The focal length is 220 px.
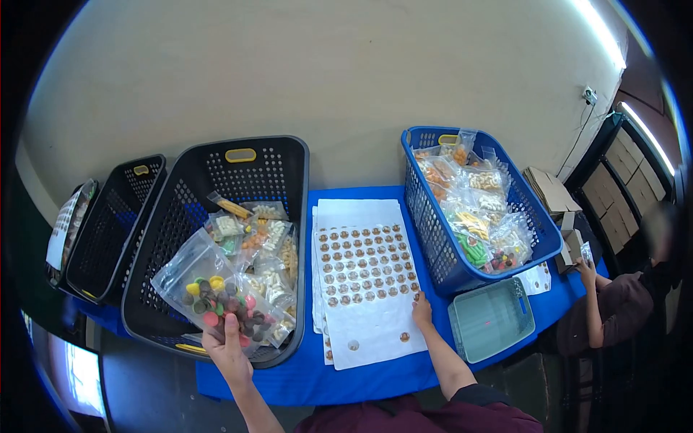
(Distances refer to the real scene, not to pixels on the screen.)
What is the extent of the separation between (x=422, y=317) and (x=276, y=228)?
1.744ft

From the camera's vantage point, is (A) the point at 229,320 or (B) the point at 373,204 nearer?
(A) the point at 229,320

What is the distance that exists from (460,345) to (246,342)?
2.008 ft

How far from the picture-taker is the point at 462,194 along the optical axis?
0.647m

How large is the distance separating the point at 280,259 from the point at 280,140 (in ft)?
1.161

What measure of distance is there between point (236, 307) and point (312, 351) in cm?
43.2

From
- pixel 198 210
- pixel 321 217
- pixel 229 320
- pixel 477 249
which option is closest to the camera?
pixel 229 320

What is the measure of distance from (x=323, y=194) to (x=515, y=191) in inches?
30.05

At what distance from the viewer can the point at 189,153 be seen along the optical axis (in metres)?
0.518

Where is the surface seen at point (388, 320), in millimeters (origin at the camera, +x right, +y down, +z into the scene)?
(116, 308, 624)

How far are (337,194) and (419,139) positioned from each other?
39.1 centimetres

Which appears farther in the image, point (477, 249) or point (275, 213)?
point (275, 213)

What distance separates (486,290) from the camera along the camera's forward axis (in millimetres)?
661

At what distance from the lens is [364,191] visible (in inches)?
36.26

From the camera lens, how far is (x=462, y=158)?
76.7cm

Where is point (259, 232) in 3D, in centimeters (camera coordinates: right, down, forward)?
(-28.9, 4.0, 66.8)

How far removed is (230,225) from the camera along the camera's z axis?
631 millimetres

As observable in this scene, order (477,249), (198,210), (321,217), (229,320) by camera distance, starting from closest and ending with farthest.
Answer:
(229,320), (477,249), (198,210), (321,217)

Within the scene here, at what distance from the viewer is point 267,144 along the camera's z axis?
0.578m

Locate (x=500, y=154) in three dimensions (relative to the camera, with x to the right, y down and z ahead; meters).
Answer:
(0.593, -0.258, 0.698)

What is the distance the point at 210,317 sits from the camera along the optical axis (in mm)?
208

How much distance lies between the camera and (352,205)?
878 mm
